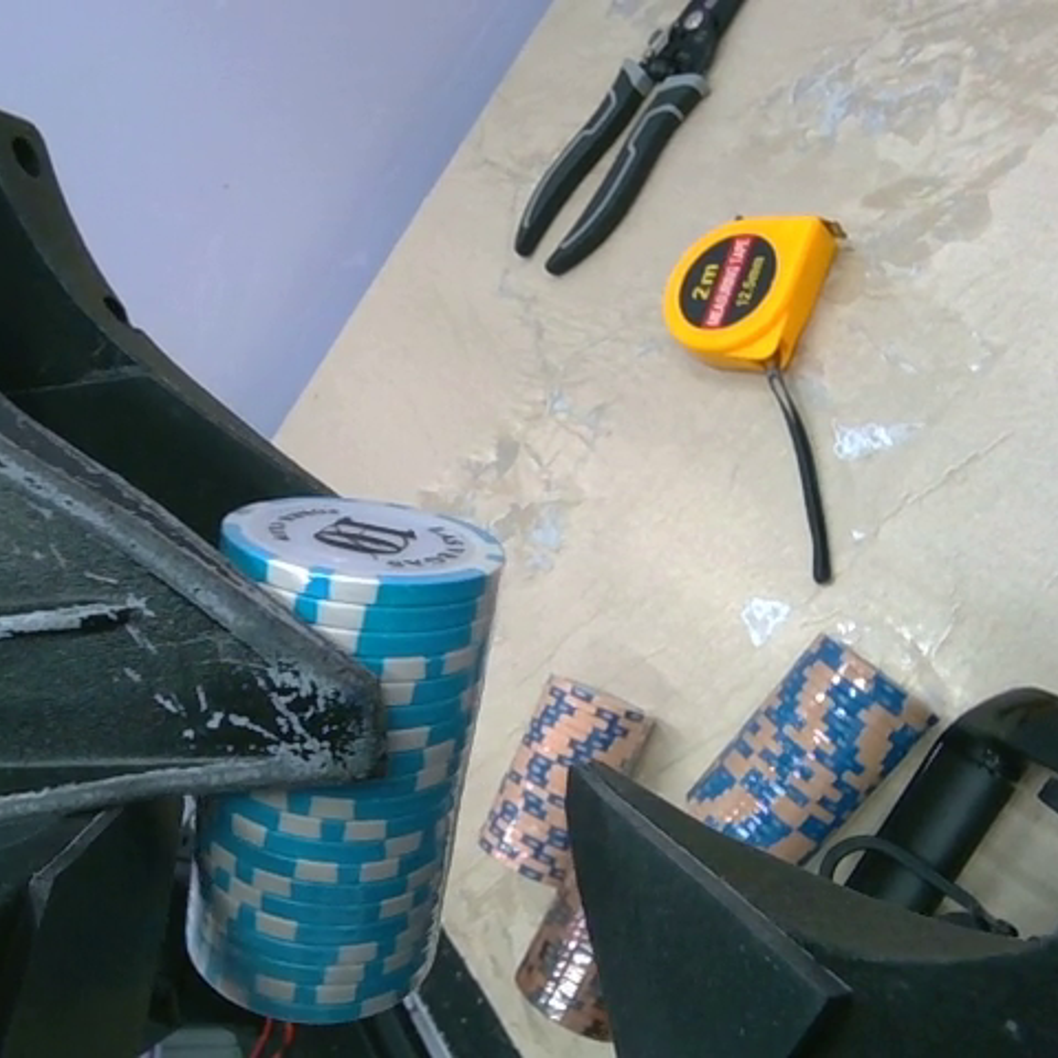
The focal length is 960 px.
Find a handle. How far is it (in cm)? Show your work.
Location: (677, 93)
Edge pixels: (558, 274), (691, 75)
Size in pixels = √((691 − 558)² + (274 − 75)²) = 239 px
Real size ≈ 10.4 cm
Depth = focal length × real size ÷ size in pixels = 960 × 10.4 ÷ 239 = 41.8 cm
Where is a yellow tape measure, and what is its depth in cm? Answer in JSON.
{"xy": [750, 274], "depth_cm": 35.8}
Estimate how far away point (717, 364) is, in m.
0.374
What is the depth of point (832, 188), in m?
0.368
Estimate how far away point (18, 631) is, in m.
0.115
